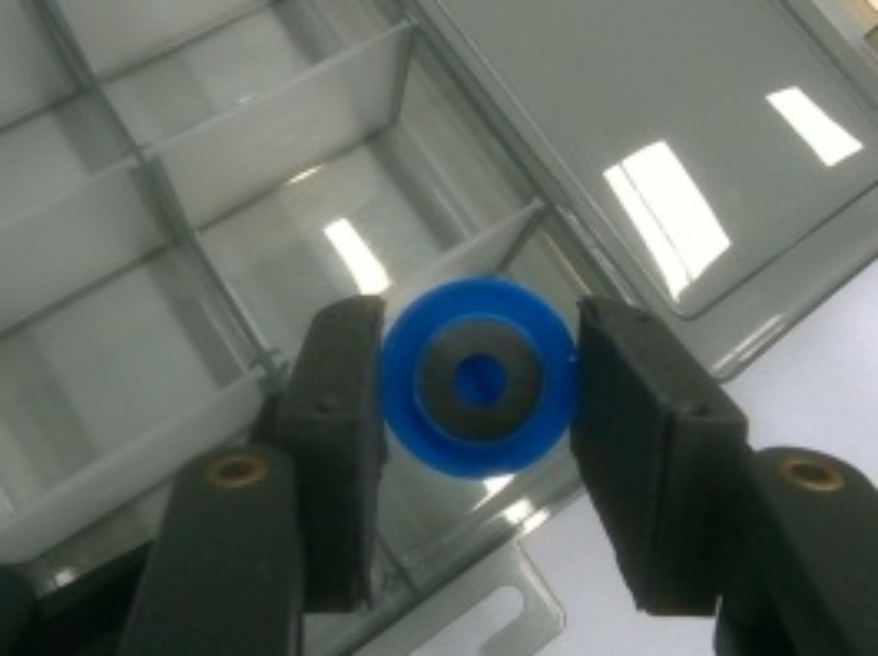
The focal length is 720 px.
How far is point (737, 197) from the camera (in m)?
0.194
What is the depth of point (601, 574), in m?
0.166
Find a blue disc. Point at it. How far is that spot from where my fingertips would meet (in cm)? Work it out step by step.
Where the fingertips would meet: pixel (469, 347), depth ≈ 11.2 cm
Blue disc: pixel (475, 445), depth ≈ 8.9 cm
Ahead = object depth - fingertip depth = 8.9 - 11.2 = -2.3 cm
Right of the fingertips ≈ -0.1 cm
Down from the fingertips ≈ 1.1 cm
Total distance = √(ahead² + right² + down²) = √((-2.3)² + (-0.1)² + 1.1²) = 2.6 cm
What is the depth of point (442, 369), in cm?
8.6
